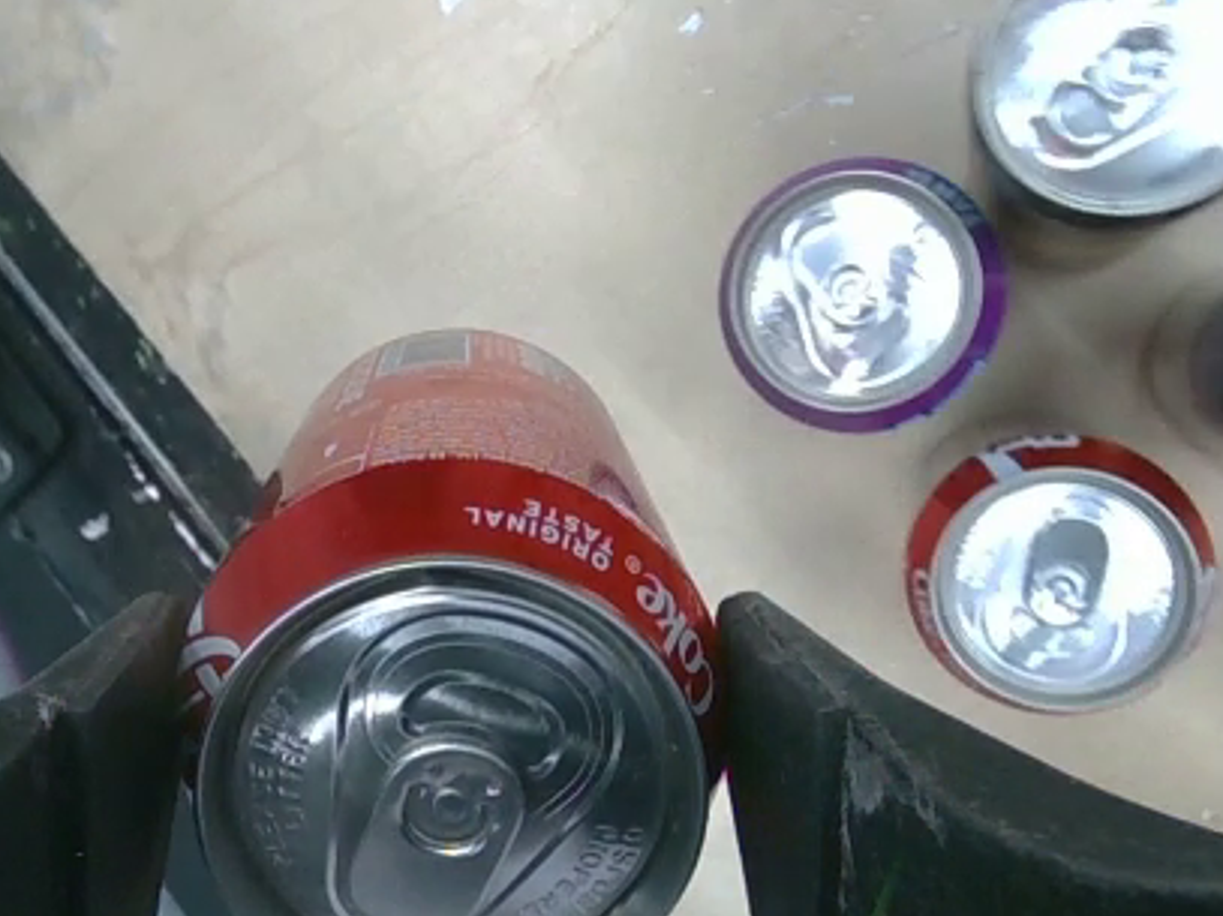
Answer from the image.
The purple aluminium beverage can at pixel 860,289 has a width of 2.4 inches.
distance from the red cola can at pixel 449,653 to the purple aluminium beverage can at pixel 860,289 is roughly 7.2 inches
